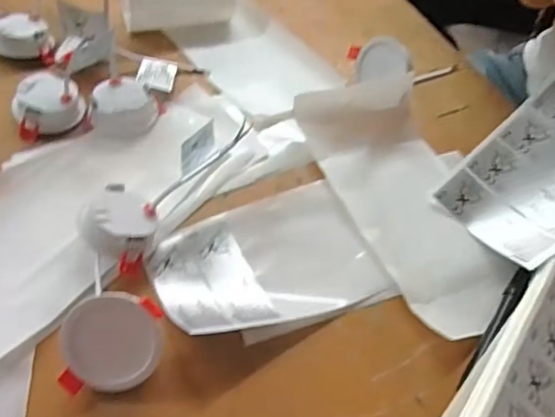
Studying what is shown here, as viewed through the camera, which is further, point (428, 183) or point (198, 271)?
point (428, 183)

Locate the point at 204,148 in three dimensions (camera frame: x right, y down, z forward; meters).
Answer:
(-0.065, -0.052, 0.475)

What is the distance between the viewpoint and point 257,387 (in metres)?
0.419

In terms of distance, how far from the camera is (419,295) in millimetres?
482

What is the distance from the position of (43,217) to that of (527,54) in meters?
0.728

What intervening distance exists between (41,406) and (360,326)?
254mm

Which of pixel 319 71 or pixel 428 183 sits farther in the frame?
pixel 319 71

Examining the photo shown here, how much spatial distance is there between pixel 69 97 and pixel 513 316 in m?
0.460

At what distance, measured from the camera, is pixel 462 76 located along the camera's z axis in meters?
0.679

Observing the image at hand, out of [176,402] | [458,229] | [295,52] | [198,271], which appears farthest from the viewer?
[295,52]

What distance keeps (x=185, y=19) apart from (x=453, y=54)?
34.0cm

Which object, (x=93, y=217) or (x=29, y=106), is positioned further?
(x=29, y=106)

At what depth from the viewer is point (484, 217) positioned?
527 mm

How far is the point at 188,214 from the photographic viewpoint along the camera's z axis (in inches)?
19.99

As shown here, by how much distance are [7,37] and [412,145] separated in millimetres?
463

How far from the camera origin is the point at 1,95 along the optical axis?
586mm

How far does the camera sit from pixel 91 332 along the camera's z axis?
15.13 inches

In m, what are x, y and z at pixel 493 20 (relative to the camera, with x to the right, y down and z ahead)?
(0.452, -0.394, 1.176)

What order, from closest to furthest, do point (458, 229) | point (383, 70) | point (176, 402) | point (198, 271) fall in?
point (176, 402) → point (198, 271) → point (458, 229) → point (383, 70)

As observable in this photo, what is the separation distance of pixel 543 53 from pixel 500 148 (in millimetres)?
333

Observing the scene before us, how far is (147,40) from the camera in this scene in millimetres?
668

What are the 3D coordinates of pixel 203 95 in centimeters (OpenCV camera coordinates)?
(-8.3, -12.7, 60.5)

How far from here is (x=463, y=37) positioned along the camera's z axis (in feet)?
3.915
